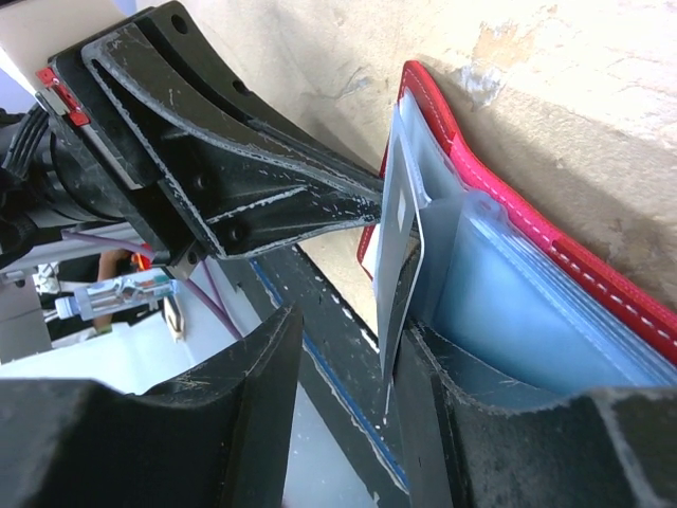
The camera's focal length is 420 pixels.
Relative to my fingers, the red cover seen at (647, 318) is on my right.
